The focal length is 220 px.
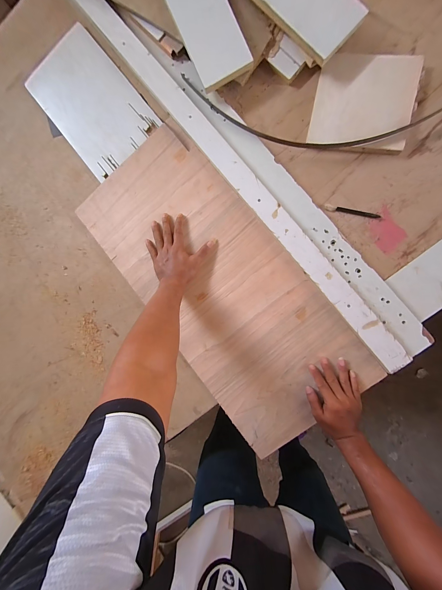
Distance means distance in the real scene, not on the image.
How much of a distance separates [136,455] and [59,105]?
86.1 cm

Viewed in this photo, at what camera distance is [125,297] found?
23.39 inches

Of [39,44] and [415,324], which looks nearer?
[415,324]

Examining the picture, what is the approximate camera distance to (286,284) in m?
0.520

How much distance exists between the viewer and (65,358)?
0.627m

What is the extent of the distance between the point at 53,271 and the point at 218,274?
0.477 metres

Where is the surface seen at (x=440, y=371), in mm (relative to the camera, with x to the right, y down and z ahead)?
(1130, 392, 1138)

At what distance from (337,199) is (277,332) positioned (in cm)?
33.6

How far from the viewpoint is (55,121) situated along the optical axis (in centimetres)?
61.3

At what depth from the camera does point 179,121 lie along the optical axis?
53.7cm

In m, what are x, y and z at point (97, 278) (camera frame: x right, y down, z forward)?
(-0.344, -0.045, 0.616)

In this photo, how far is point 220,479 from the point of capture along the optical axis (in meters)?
0.577

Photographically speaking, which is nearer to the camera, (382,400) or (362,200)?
(362,200)

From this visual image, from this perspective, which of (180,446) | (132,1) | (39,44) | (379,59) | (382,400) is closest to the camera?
(379,59)

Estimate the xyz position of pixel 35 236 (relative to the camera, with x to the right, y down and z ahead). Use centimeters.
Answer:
(-53.7, -16.8, 64.1)

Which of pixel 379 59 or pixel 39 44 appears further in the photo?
pixel 39 44

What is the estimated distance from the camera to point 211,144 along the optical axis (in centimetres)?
52.7

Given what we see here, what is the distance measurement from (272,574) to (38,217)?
855mm

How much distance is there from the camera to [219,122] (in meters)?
0.526

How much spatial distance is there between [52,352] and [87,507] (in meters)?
0.603

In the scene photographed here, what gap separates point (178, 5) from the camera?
49.0 centimetres

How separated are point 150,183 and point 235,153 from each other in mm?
226

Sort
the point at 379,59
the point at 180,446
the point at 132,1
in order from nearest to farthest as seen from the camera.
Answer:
the point at 379,59, the point at 132,1, the point at 180,446
